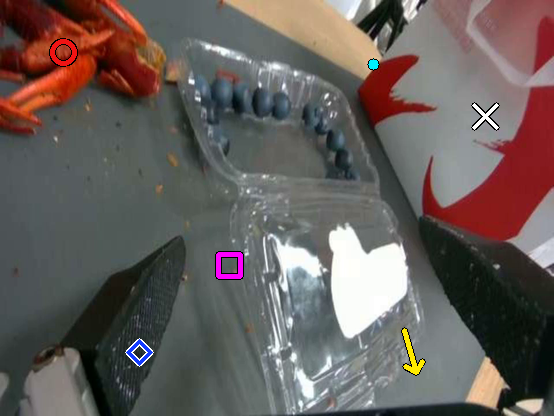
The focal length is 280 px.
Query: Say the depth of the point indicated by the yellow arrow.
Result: about 22.8 centimetres
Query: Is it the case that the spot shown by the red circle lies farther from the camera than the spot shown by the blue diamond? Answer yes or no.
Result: yes
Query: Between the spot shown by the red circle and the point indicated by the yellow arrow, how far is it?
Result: about 29.2 centimetres
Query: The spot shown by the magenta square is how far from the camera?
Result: about 17.1 centimetres
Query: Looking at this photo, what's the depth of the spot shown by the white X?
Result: about 32.5 centimetres
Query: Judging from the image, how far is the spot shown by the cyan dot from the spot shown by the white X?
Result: about 43.5 centimetres
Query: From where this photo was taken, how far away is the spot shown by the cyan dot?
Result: about 71.2 centimetres
